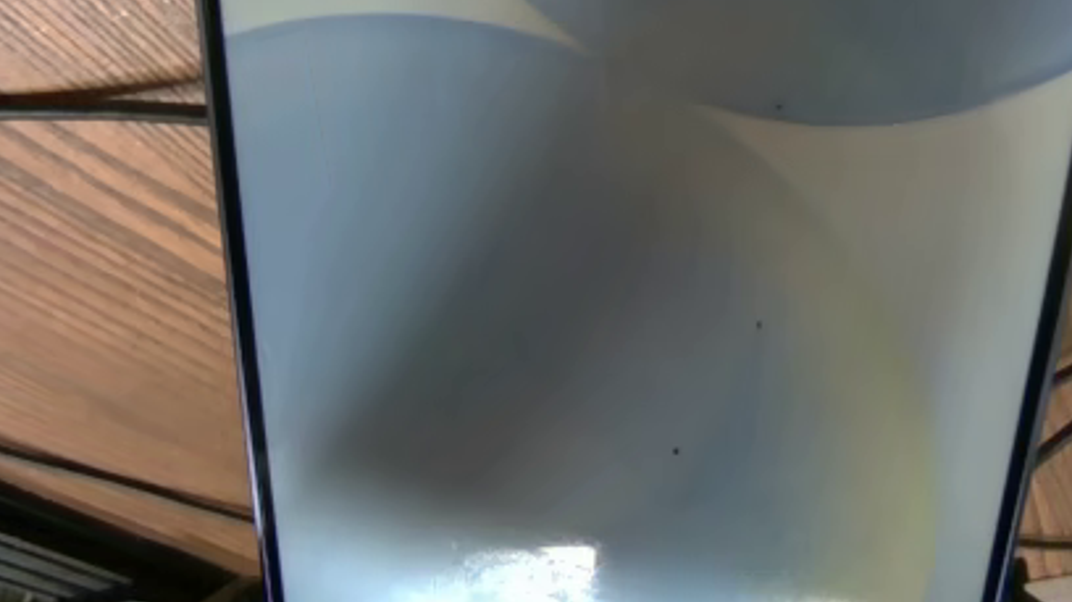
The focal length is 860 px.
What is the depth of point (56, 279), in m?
0.237
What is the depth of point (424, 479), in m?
0.077
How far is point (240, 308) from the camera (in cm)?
7.2
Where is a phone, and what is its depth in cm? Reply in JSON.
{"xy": [660, 103], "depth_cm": 6.4}
